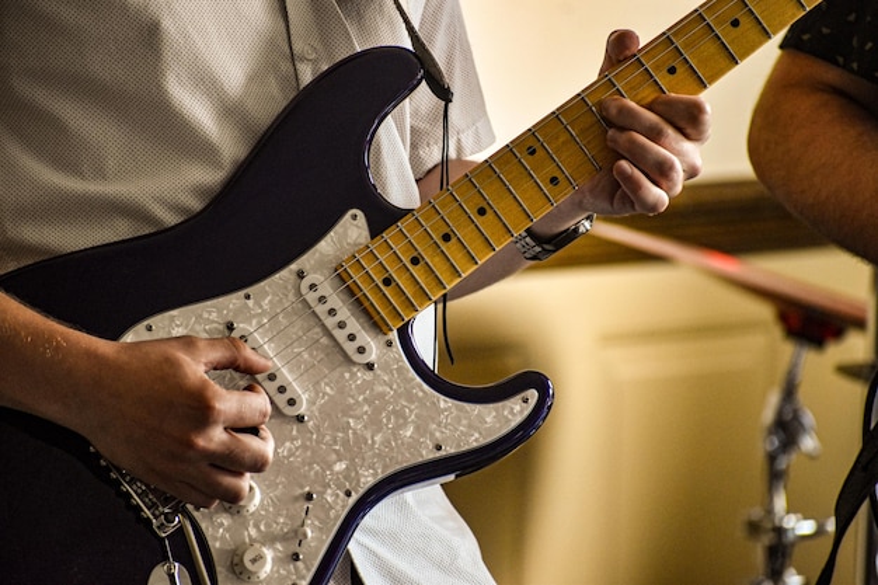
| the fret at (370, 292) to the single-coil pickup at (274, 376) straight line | 0.09 meters |
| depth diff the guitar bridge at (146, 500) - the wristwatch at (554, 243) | -0.19 meters |
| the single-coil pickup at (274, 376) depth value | 1.26 meters |
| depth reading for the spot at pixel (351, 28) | 1.36 meters |
